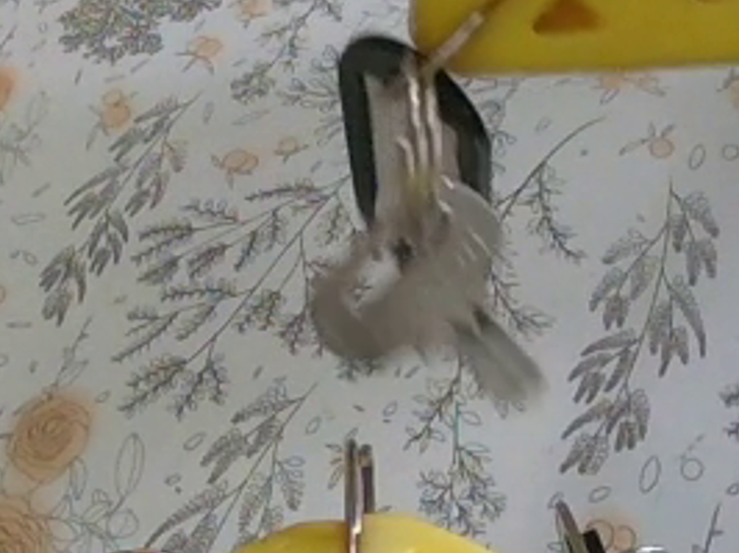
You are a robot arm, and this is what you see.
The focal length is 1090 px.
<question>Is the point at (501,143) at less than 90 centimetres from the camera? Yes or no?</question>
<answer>yes</answer>
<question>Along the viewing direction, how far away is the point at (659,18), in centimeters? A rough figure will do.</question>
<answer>10</answer>
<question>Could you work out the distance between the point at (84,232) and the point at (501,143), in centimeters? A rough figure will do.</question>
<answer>15</answer>
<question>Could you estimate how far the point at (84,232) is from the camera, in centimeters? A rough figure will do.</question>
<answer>39</answer>
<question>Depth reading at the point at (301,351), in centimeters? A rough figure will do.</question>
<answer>35</answer>
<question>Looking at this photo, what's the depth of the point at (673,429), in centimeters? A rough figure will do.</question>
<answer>31</answer>
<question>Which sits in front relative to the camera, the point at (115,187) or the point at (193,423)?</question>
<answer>point at (193,423)</answer>
